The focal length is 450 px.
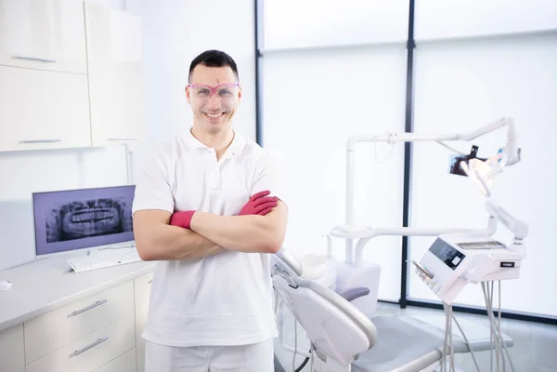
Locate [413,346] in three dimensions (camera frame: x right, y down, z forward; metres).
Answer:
(0.59, 0.70, 1.98)

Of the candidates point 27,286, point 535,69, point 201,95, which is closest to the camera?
point 201,95

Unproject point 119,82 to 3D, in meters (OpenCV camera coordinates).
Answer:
(-0.87, -0.57, 2.50)

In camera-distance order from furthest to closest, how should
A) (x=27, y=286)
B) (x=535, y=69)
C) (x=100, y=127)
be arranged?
(x=535, y=69), (x=100, y=127), (x=27, y=286)

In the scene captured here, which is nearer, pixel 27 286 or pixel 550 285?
pixel 27 286

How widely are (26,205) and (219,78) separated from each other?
5.41 feet

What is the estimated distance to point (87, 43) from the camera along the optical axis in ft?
7.52

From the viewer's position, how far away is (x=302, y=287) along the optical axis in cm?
168

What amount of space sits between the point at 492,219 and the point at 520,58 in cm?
141

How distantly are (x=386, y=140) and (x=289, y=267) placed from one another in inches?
42.1

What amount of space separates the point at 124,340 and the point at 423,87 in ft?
8.58

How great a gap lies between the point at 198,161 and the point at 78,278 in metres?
1.11

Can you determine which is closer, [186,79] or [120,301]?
[120,301]

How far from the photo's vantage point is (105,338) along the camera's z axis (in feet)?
6.91

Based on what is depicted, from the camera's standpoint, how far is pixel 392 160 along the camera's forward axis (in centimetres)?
350

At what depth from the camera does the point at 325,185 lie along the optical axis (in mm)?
3699

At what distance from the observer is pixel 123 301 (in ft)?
7.23

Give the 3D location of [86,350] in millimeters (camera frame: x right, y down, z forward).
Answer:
(-852, 728, 2020)

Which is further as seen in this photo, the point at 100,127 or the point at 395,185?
the point at 395,185

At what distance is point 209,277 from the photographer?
1354 millimetres

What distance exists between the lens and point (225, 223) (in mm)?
1305

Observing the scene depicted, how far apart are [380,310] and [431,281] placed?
1.66 m

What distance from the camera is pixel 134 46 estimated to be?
2.58 meters
